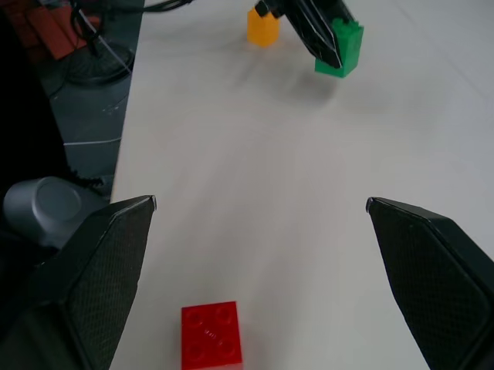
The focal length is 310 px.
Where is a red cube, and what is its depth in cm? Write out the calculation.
Location: (211, 336)
Edge pixels: (181, 335), (240, 335)
Apparent span = 240 − 181 = 59 px
Real span ≈ 3.1 cm
Distance = focal length × real span ÷ apparent span = 310 × 3.1 ÷ 59 = 16.3 cm
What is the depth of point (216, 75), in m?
0.35
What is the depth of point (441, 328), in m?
0.07
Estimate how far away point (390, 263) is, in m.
0.09
